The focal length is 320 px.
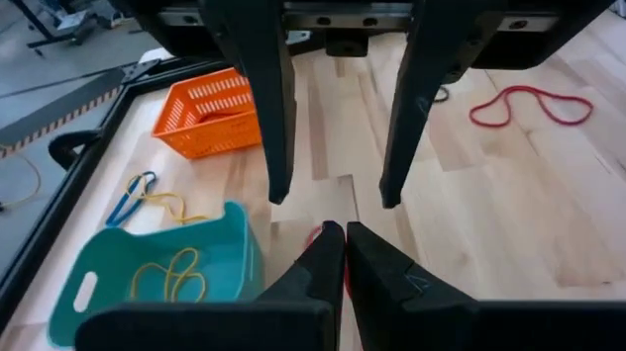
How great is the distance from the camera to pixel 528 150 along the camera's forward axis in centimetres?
30.2

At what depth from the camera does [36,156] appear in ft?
7.349

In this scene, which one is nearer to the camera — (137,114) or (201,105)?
(201,105)

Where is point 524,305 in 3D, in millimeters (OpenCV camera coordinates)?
(24, 15, 35)

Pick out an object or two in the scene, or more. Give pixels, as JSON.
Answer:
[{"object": "yellow band", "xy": [179, 280]}, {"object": "red band", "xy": [314, 233]}]

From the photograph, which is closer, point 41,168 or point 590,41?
point 590,41

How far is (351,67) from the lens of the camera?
466mm

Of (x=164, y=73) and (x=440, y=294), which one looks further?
(x=164, y=73)

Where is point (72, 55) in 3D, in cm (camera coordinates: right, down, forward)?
(-252.9, -126.2, 338.0)

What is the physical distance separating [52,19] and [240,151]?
4823 millimetres

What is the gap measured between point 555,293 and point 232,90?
41.6 centimetres

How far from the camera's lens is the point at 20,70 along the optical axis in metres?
3.451

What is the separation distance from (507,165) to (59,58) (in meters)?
4.393

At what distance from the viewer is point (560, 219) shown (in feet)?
0.829

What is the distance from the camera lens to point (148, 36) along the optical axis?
10.517ft

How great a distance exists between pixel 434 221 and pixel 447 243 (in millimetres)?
23

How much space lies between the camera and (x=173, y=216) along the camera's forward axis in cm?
35.9

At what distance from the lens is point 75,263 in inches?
10.47
